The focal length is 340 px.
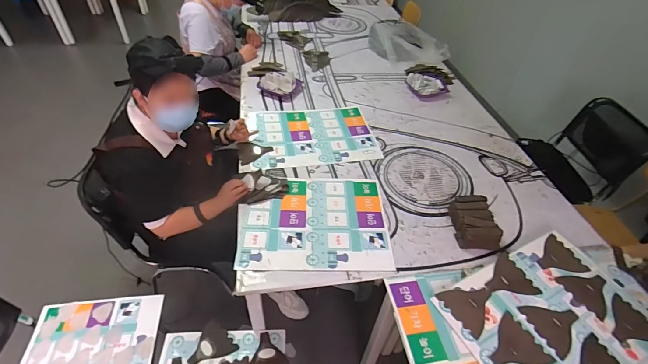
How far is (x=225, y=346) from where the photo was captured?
1.053m

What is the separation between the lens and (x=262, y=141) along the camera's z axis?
1321mm

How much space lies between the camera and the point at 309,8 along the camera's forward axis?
2174mm

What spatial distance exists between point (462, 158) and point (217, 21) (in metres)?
1.330

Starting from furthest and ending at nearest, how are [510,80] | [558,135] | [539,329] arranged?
[510,80] → [558,135] → [539,329]

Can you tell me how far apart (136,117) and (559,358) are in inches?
51.58

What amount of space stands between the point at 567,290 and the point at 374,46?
1430 mm

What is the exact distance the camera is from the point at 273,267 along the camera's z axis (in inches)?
37.41

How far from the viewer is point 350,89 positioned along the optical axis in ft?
5.148

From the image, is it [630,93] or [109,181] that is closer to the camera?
[109,181]

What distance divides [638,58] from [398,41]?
0.981 m

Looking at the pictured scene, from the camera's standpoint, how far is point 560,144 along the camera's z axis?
1579 millimetres

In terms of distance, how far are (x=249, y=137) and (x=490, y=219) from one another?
35.45 inches

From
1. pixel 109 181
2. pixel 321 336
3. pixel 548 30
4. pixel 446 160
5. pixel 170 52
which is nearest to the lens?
pixel 170 52

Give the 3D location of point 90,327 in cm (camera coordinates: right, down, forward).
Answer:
(-75.0, 46.8, 108.5)

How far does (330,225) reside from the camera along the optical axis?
105.3cm

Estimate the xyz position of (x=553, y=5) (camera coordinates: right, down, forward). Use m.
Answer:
(1.240, -0.958, 1.825)

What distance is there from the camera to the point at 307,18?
215.2cm

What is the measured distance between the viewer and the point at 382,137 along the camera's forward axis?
1.350 meters

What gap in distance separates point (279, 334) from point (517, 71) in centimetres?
198.5

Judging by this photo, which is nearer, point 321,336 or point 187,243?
point 187,243

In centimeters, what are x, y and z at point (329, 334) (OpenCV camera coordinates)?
(2.5, 65.8, 145.0)
